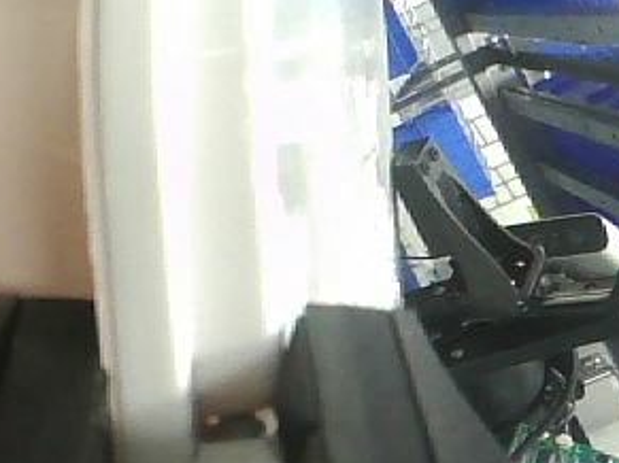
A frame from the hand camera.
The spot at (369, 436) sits 0.089m from the camera.
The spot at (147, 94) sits 0.091m from the camera.
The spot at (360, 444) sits 0.088m from the camera.
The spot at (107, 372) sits 0.094m from the camera.
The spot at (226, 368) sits 0.098m from the camera.
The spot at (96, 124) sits 0.092m from the camera.
